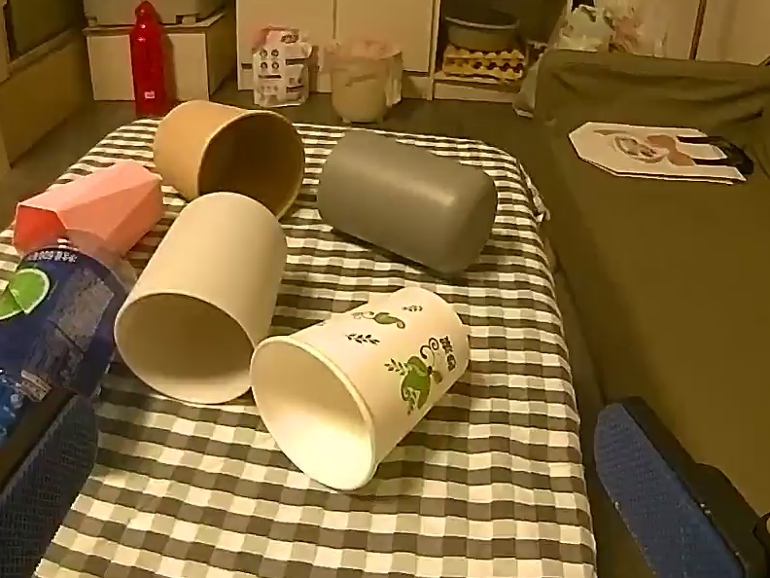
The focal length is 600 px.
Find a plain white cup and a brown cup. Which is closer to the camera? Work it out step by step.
Plain white cup: at (184, 339), depth ≈ 29.0 cm
Brown cup: at (205, 145), depth ≈ 37.4 cm
Depths: 29.0 < 37.4
Answer: plain white cup
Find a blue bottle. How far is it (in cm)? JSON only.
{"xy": [44, 334], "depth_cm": 23.1}
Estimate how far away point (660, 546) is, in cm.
7.3
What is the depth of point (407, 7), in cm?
196.6
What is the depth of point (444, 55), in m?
2.095
